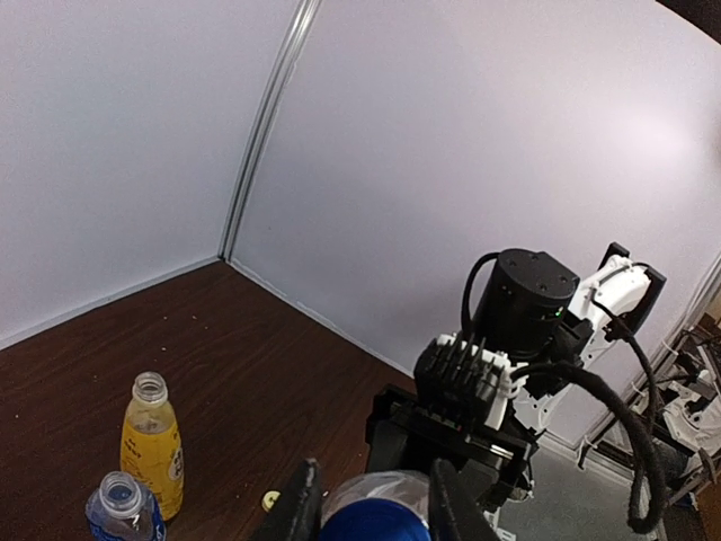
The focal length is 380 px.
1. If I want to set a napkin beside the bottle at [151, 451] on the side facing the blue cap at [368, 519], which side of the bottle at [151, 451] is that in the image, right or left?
Right
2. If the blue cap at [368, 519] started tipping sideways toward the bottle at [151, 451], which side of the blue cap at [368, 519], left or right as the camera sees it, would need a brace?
Left
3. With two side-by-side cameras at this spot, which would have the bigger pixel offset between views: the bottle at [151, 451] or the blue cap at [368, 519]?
The blue cap
